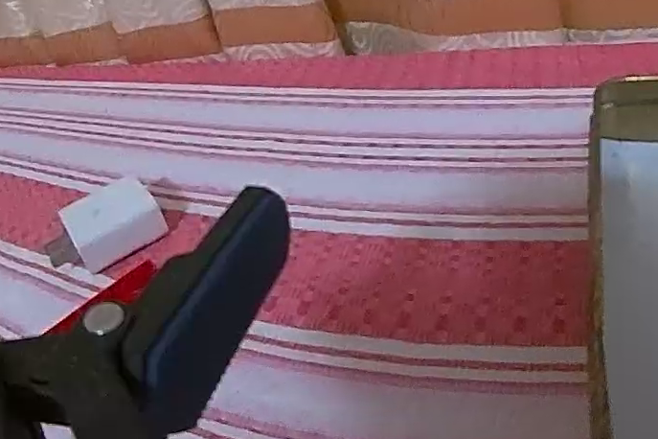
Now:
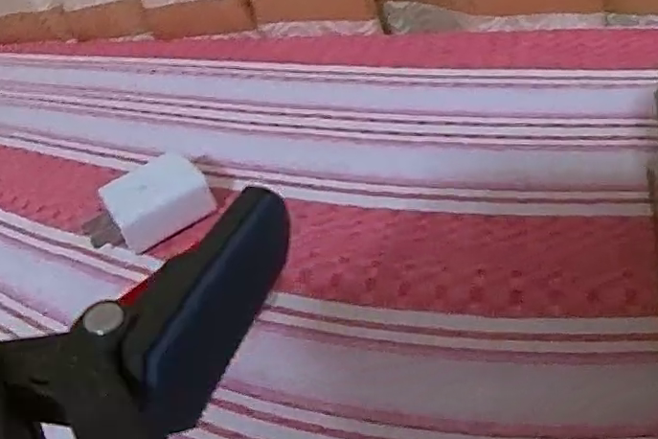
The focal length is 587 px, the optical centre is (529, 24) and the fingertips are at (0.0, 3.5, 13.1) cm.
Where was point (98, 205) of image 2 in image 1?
[60, 226]
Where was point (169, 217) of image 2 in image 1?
[124, 238]
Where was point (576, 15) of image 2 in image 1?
[534, 33]
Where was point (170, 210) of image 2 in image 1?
[126, 232]
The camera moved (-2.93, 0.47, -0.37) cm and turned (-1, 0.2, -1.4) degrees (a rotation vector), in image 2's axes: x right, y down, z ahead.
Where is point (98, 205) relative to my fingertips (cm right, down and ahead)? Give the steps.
In image 1: (60, 226)
Lens distortion: too large to triangulate
Estimated depth ≈ 22.3 cm
Right of the camera ≈ -21.4 cm
Down from the camera ≈ 9.0 cm
Offset = (right, down, depth) − fingertips = (-21.4, 9.0, 22.3) − (0.0, 3.5, 13.1) = (-21.4, 5.5, 9.2) cm
Between the fingers? no
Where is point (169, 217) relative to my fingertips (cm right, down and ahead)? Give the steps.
In image 1: (124, 238)
Lens distortion: too large to triangulate
Estimated depth ≈ 20.6 cm
Right of the camera ≈ -15.4 cm
Down from the camera ≈ 8.2 cm
Offset = (right, down, depth) − fingertips = (-15.4, 8.2, 20.6) − (0.0, 3.5, 13.1) = (-15.4, 4.7, 7.5) cm
Between the fingers? no
